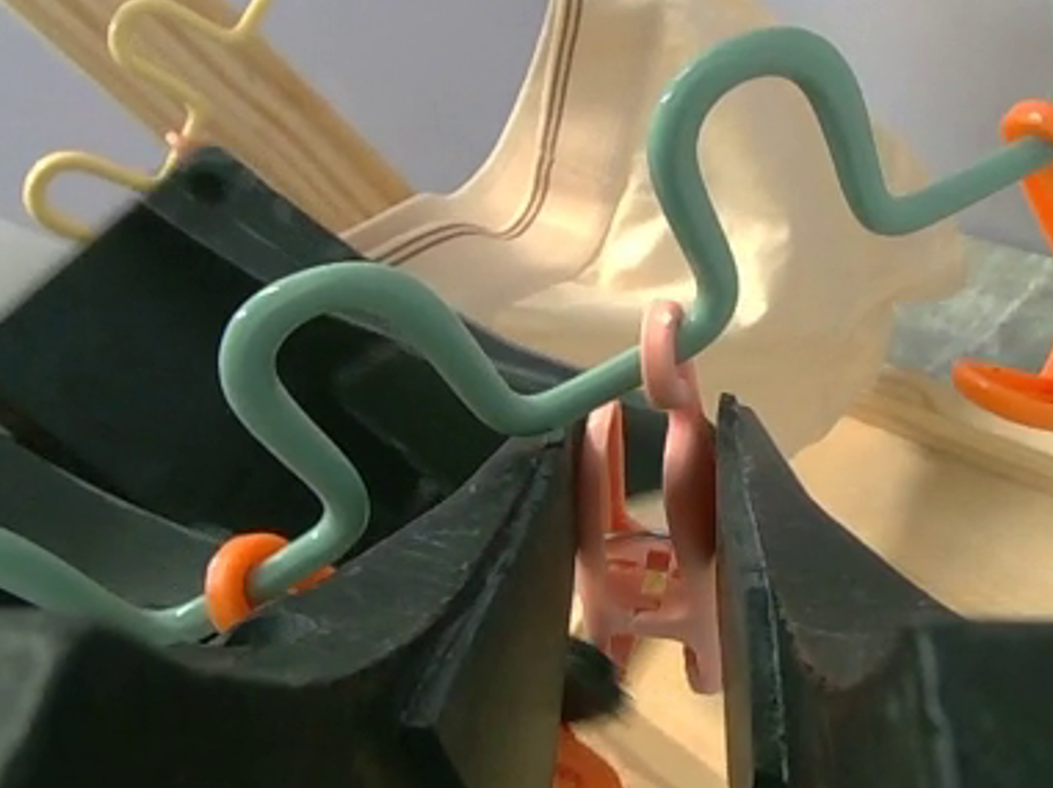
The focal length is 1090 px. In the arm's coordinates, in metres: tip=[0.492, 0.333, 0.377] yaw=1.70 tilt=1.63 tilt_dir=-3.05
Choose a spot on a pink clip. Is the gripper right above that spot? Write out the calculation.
Pink clip: at (681, 529)
Spot straight below the gripper: (646, 431)
Offset right in the picture ~ 0.004 m
Offset up in the picture ~ -0.015 m
Picture right, in the arm's axes = (cos(yaw), sin(yaw)) = (cos(1.70), sin(1.70)) = (-0.129, 0.992)
Picture up, in the arm's axes = (-sin(yaw), cos(yaw)) = (-0.992, -0.129)
Move = offset right * picture right + offset up * picture up = 0.004 * (-0.129, 0.992) + (-0.015) * (-0.992, -0.129) = (0.014, 0.006) m
New position = tip + move = (0.492, 0.333) + (0.014, 0.006) = (0.506, 0.339) m
Length of the move = sqrt(0.014**2 + 0.006**2) = 0.015 m
Lined up (within 0.02 m)? 0.015 < 0.02, so yes
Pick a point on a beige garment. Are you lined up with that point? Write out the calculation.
Beige garment: at (606, 164)
Spot straight below the gripper: (646, 431)
Offset right in the picture ~ -0.071 m
Offset up in the picture ~ 0.188 m
Picture right, in the arm's axes = (cos(yaw), sin(yaw)) = (cos(1.70), sin(1.70)) = (-0.129, 0.992)
Picture up, in the arm's axes = (-sin(yaw), cos(yaw)) = (-0.992, -0.129)
Move = offset right * picture right + offset up * picture up = -0.071 * (-0.129, 0.992) + 0.188 * (-0.992, -0.129) = (-0.177, -0.095) m
New position = tip + move = (0.492, 0.333) + (-0.177, -0.095) = (0.315, 0.238) m
Length of the move = sqrt((-0.177)**2 + (-0.095)**2) = 0.201 m
Lined up (within 0.02 m)? 0.201 >= 0.02, so no
